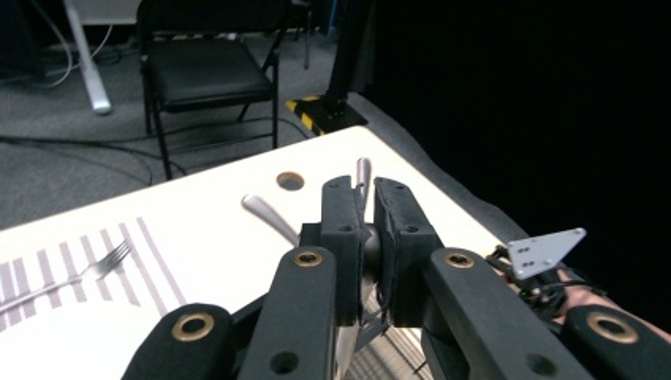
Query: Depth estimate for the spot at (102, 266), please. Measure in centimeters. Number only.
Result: 41.9
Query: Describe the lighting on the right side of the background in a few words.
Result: Very dark, almost black
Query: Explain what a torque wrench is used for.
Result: A torque wrench is used to tighten bolts or nuts to a specific torque.
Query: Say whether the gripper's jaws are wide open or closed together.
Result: The gripper's jaws are nearly closed, with only a narrow gap between them.
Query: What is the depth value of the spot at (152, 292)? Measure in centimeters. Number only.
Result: 41.4
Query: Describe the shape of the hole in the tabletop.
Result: The hole in the tabletop is round.
